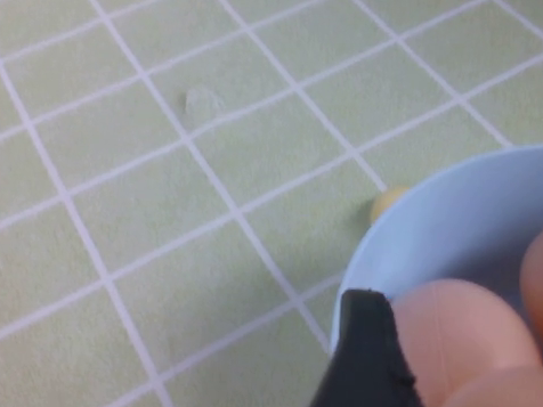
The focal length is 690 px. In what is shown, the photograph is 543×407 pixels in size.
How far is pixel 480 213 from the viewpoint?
0.600 feet

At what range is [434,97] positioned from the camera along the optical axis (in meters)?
0.252

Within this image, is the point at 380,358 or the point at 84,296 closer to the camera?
the point at 380,358

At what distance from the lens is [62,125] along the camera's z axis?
258mm

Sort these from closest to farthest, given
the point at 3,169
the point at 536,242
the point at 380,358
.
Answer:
the point at 380,358 → the point at 536,242 → the point at 3,169

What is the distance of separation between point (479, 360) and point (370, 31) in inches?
6.66

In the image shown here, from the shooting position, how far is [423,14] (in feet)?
0.922

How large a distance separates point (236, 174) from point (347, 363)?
154 millimetres

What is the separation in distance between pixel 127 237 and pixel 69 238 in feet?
0.062

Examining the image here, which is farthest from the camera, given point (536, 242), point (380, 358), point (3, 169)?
point (3, 169)

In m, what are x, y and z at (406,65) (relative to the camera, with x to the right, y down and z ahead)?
(0.051, -0.053, 0.263)

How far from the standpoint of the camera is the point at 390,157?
23.6 centimetres

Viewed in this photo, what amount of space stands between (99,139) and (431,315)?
146 millimetres

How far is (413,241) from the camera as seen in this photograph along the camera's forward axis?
0.177m

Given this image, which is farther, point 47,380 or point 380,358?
point 47,380

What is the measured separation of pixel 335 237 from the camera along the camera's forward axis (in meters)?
0.218

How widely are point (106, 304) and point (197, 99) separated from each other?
0.089 metres

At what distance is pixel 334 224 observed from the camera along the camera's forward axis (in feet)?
0.724

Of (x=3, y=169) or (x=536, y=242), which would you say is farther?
(x=3, y=169)

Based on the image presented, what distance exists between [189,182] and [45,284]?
2.22 inches

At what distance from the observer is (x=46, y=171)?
0.244 m

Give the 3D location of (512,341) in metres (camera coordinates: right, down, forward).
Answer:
(0.051, 0.029, 0.146)

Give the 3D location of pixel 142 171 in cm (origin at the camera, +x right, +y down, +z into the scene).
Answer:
(-4.5, -1.1, 24.1)
